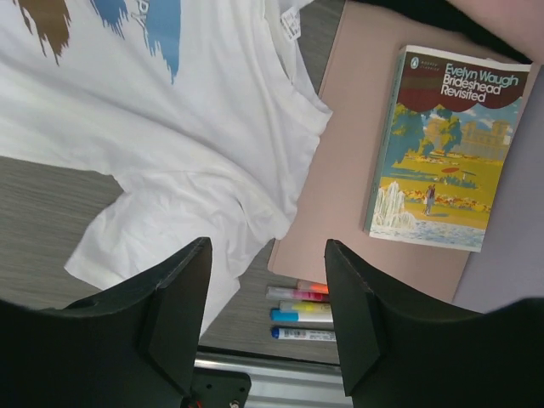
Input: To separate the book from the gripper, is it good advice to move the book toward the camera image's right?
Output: yes
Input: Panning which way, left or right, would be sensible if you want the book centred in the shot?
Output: right
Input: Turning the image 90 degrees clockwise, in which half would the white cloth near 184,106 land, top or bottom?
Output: top
